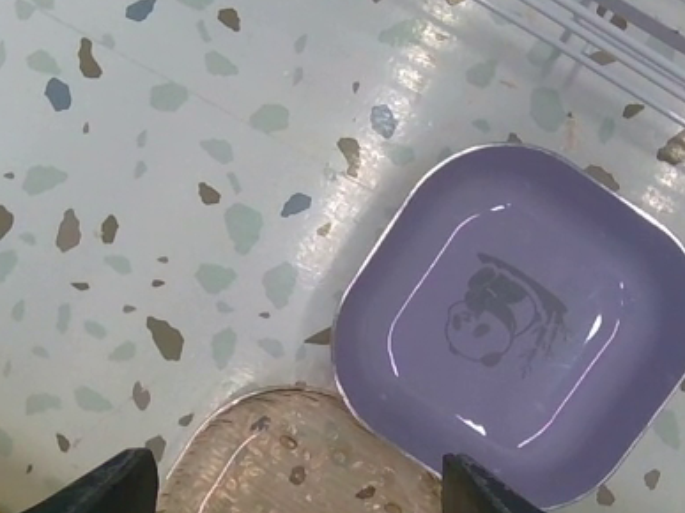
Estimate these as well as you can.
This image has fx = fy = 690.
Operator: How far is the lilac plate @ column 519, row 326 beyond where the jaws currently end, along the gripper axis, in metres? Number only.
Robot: 0.150
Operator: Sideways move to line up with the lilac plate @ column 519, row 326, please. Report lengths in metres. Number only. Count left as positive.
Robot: -0.098
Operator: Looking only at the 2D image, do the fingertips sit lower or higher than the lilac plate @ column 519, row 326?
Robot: lower
